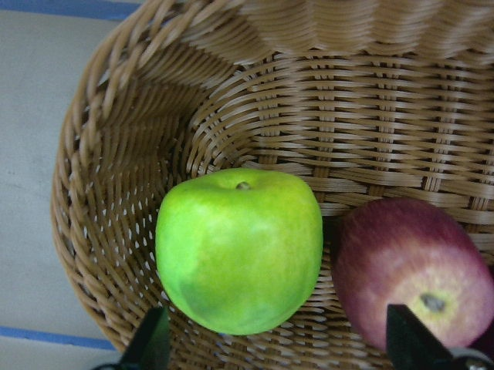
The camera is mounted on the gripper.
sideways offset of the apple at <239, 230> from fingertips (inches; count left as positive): 0.6
